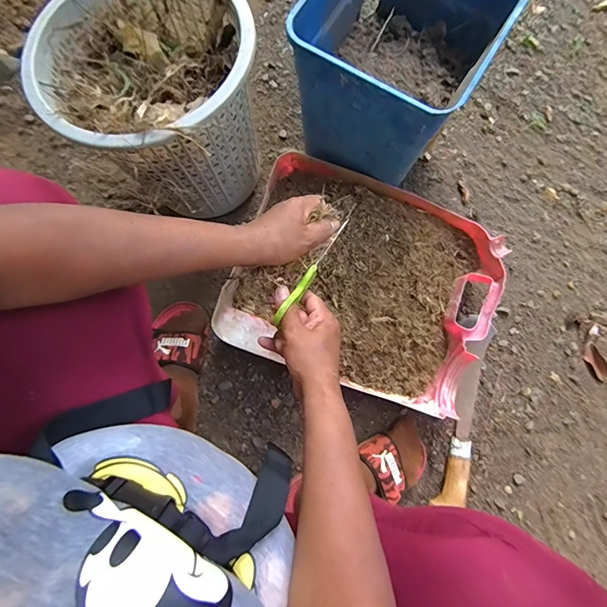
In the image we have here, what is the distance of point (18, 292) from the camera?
0.914ft

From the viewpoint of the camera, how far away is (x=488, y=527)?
33.5 centimetres

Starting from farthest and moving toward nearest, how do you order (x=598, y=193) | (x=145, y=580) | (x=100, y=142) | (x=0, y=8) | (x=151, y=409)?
1. (x=0, y=8)
2. (x=598, y=193)
3. (x=100, y=142)
4. (x=151, y=409)
5. (x=145, y=580)

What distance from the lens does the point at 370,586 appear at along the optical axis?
287mm

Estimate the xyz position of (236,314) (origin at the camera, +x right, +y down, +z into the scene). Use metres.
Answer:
(-0.112, 0.018, 0.657)

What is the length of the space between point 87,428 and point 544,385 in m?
0.739

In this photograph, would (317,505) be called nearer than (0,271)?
No

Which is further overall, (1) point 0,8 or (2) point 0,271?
(1) point 0,8

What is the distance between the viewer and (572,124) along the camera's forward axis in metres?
0.834

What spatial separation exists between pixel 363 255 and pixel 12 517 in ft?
1.787

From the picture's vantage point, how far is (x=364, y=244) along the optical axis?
0.649 m

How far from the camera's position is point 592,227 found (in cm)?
77.4

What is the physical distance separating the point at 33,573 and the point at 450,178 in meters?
0.822

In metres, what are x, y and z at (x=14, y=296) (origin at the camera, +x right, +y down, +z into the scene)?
(-0.202, -0.005, 0.280)

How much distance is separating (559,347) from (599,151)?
0.456 m

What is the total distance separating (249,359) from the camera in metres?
0.716

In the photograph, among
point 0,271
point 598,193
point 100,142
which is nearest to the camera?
point 0,271

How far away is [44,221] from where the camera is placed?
0.918ft

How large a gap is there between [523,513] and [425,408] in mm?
268

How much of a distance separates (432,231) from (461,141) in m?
0.271

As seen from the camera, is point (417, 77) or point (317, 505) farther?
point (417, 77)

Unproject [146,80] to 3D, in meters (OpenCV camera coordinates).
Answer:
(-0.221, -0.315, 0.558)

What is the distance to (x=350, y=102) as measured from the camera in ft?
1.710
